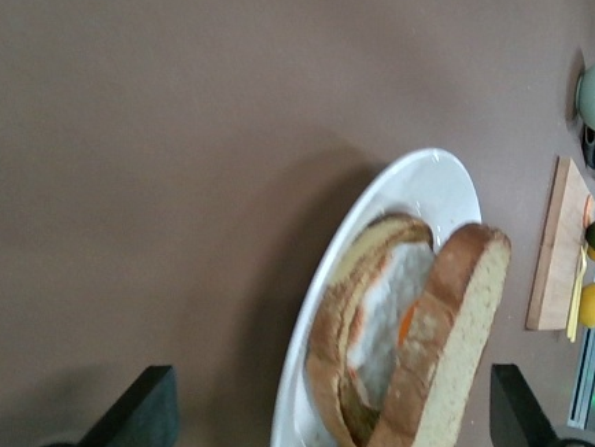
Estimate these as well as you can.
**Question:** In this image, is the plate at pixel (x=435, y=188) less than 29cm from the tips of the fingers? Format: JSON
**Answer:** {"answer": true}

